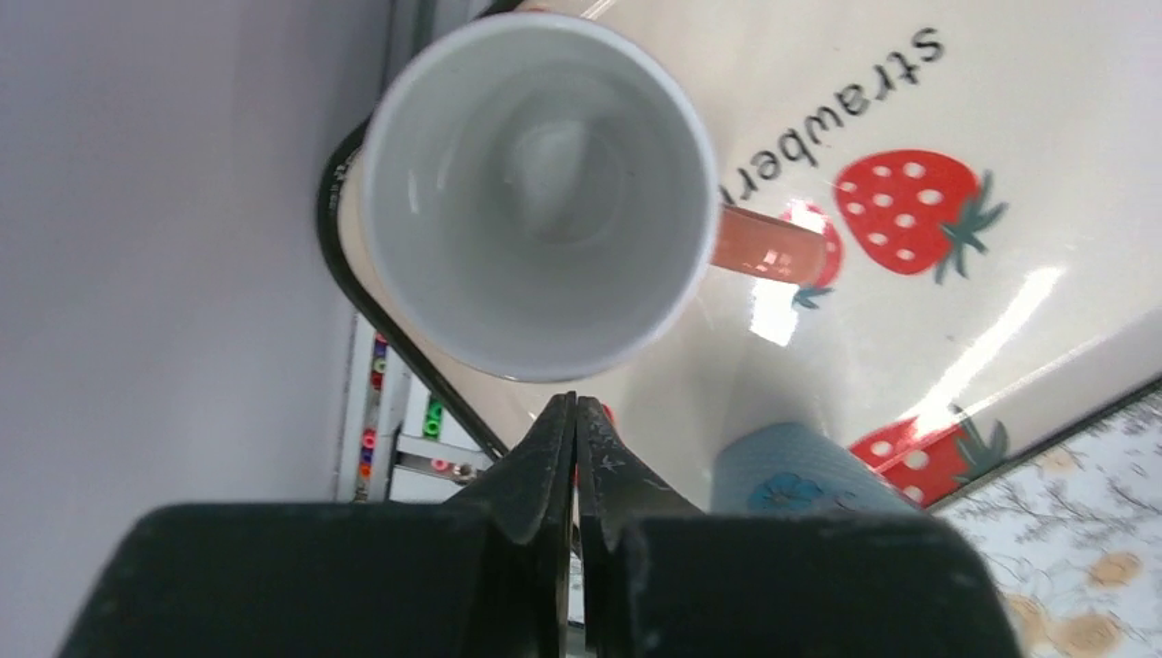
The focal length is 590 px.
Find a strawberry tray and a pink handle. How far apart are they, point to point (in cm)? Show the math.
Strawberry tray: pixel (891, 96), depth ≈ 21.5 cm
Pink handle: pixel (770, 247), depth ≈ 23.1 cm
Difference in the image plane ≈ 6.7 cm
Depth difference = 23.1 - 21.5 = 1.6 cm
Total distance = sqrt(difference in the image plane^2 + depth difference^2) = sqrt(6.7^2 + 1.6^2) = 6.9 cm
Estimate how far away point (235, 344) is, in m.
0.197
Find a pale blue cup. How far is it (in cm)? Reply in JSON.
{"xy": [795, 473], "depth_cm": 20.1}
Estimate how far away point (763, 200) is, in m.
0.229
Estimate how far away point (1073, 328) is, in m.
0.237
